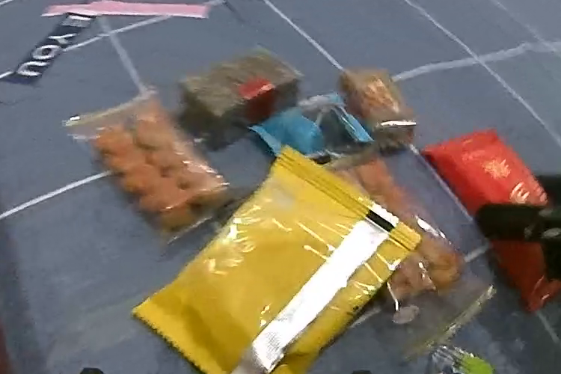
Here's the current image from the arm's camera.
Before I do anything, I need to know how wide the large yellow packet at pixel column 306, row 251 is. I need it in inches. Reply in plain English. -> The span of the large yellow packet at pixel column 306, row 251 from edge to edge is 2.4 in.
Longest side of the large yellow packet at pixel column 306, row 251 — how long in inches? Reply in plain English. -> Based on the photo, the length of the large yellow packet at pixel column 306, row 251 is estimated at 3.8 in.
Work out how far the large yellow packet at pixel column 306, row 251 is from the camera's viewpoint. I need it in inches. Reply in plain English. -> The scene depth at the large yellow packet at pixel column 306, row 251 is 7.1 in.
